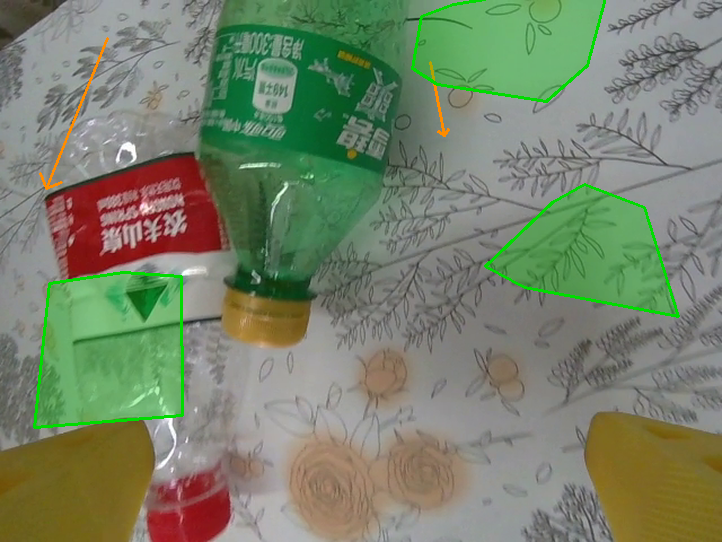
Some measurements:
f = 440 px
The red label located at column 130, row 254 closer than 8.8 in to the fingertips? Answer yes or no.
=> yes
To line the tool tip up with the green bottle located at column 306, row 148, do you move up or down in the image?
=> up
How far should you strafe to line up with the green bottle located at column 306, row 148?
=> left 0.7 in
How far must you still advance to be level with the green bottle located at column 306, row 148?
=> 2.1 in
